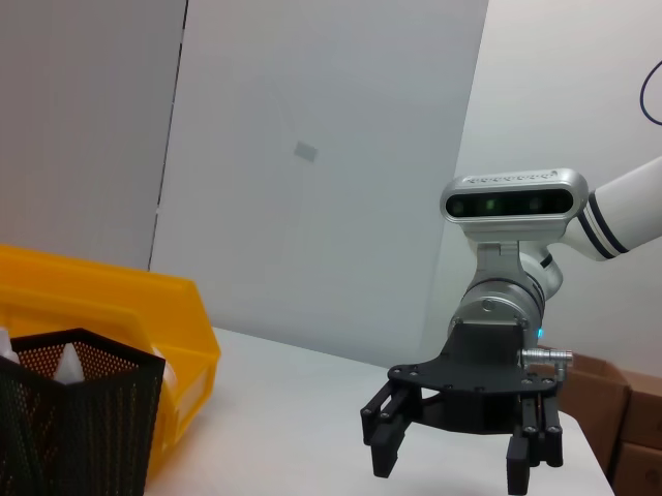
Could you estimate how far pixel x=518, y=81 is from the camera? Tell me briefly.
It's about 2.4 meters away.
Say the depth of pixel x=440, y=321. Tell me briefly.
I'd estimate 2.7 meters.
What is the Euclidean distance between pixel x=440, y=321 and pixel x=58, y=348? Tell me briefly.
~2.4 meters
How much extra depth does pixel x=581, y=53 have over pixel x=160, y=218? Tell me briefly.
Approximately 1.5 meters.
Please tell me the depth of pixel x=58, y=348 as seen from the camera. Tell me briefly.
The camera is 0.4 meters from pixel x=58, y=348.
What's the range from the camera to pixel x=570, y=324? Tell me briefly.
2.6 meters from the camera.
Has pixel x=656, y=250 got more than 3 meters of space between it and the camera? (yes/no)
no
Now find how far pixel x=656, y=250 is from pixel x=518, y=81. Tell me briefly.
Estimated: 0.9 meters.
